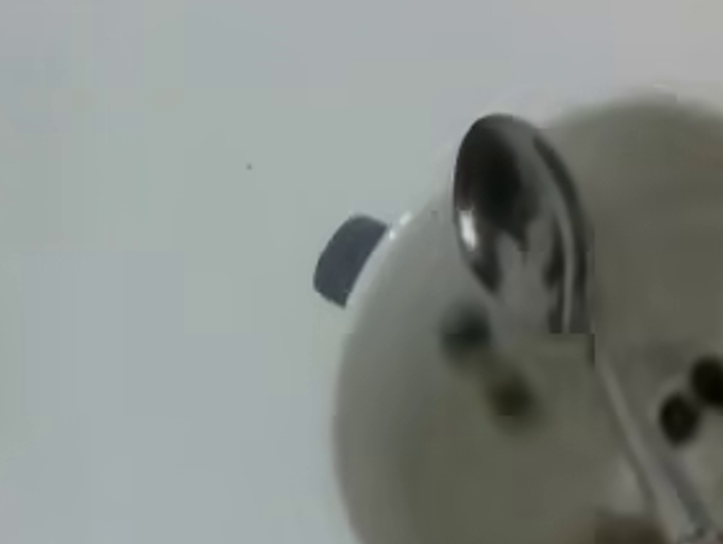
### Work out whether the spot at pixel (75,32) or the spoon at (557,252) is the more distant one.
The spot at pixel (75,32) is the farther one.

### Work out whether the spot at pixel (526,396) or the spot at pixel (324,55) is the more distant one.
The spot at pixel (324,55) is the farther one.

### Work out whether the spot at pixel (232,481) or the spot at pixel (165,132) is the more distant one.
The spot at pixel (165,132) is the farther one.

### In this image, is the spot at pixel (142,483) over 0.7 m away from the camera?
no

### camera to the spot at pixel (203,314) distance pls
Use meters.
0.397 m.

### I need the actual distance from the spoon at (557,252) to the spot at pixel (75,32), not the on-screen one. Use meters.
approx 0.319 m

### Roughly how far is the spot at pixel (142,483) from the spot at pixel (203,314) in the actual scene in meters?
Approximately 0.046 m.

